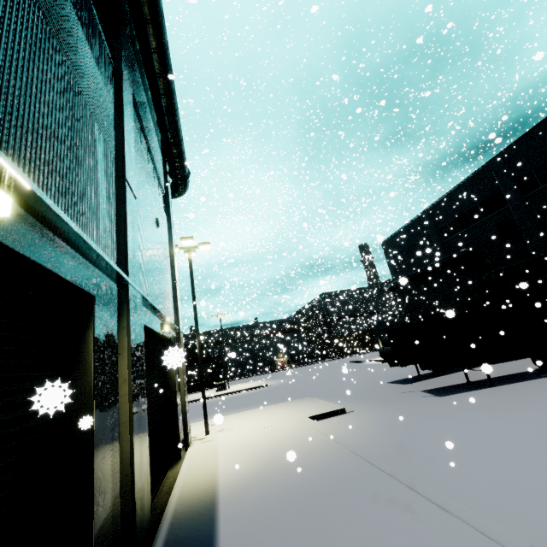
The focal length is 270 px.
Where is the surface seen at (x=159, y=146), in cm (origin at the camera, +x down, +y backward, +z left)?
(-693, -1493, 623)

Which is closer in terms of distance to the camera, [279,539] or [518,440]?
[279,539]

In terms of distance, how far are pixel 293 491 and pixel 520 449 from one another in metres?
5.65

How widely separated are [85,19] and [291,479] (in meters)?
11.1

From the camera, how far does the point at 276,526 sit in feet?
16.4

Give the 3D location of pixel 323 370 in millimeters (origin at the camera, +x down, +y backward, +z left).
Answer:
(14210, -40062, -7324)

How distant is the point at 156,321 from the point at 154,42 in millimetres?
9103

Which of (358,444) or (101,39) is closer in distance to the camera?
(101,39)

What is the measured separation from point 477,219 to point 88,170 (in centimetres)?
2912

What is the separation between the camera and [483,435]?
789 centimetres

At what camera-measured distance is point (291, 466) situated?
7.59 metres

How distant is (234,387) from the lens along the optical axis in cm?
3641

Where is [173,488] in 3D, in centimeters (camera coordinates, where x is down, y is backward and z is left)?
(599, -762, 277)

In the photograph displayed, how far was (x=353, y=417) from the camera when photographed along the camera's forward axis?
40.5 ft

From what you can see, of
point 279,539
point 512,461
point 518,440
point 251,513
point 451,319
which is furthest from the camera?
point 451,319

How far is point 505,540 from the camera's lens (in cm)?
373

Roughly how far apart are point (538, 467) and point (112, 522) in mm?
8228

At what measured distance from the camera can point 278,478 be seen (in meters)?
7.02

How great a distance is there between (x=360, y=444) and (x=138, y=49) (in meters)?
16.2

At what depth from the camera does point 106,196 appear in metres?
5.42

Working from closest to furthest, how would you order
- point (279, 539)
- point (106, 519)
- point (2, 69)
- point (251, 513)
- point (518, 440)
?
point (2, 69)
point (106, 519)
point (279, 539)
point (251, 513)
point (518, 440)

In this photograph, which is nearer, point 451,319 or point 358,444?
point 358,444

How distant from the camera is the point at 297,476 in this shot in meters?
6.90
